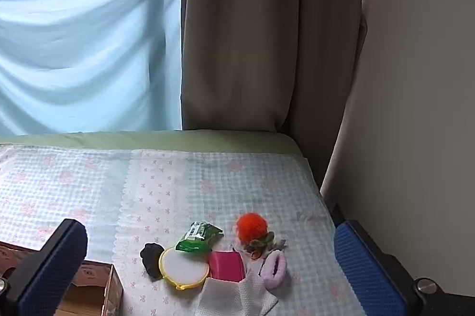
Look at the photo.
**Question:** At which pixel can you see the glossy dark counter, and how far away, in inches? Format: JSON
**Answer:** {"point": null, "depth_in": null}

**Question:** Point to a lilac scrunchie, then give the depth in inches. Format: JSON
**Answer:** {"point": [274, 269], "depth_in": 22}

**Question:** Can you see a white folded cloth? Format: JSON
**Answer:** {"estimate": true}

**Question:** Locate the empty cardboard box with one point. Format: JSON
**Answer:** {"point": [84, 310]}

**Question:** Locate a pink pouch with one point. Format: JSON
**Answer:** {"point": [226, 265]}

